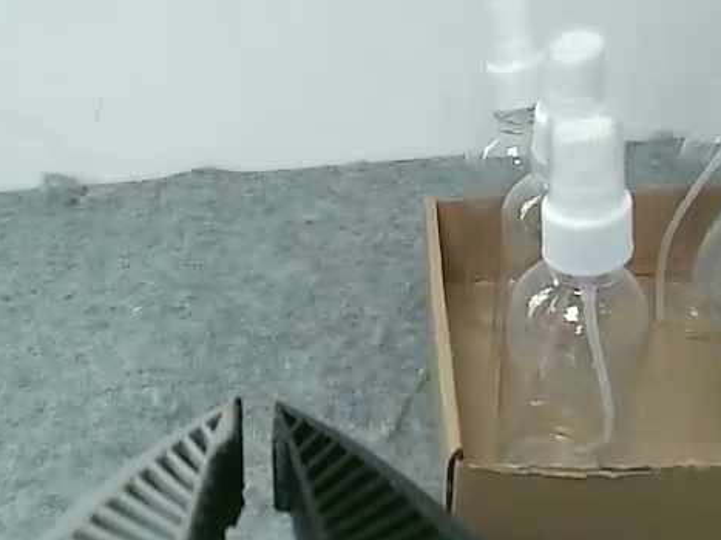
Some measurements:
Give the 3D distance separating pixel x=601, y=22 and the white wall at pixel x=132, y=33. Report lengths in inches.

11.2

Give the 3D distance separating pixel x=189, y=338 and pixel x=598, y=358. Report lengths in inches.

8.0

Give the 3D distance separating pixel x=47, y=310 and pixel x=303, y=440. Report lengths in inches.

11.9

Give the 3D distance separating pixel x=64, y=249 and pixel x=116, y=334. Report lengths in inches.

4.0

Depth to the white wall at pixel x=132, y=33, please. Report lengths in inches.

16.9

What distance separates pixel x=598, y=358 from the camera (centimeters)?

22.2

